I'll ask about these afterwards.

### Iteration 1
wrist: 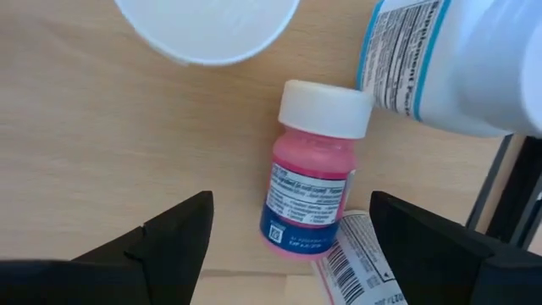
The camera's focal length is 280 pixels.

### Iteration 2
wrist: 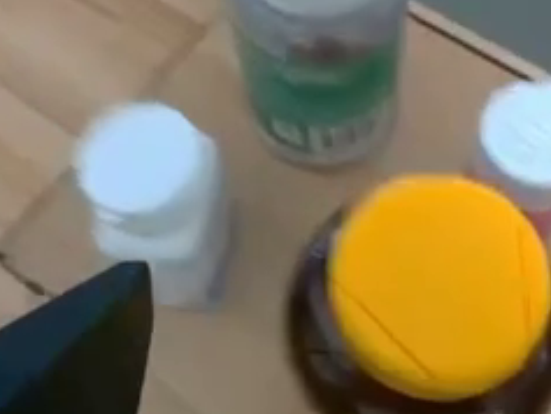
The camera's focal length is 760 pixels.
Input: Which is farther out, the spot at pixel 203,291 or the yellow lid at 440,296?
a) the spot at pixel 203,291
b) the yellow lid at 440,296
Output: a
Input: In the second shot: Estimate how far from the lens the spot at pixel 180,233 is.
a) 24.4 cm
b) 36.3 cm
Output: a
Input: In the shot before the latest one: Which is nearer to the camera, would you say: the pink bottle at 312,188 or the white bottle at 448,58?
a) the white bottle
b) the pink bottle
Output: a
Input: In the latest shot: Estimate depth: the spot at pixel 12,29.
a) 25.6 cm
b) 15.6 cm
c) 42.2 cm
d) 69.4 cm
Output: c
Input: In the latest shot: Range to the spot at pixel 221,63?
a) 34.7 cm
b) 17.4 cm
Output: a
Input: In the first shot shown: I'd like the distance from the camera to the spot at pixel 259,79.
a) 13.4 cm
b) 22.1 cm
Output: a
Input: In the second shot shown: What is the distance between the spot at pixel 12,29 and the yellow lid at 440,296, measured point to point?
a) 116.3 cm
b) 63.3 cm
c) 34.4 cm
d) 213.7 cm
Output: c
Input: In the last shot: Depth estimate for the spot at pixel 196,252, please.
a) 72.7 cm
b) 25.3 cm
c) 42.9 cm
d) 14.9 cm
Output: b
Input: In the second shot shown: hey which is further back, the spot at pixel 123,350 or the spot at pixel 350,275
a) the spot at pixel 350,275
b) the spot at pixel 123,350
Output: a
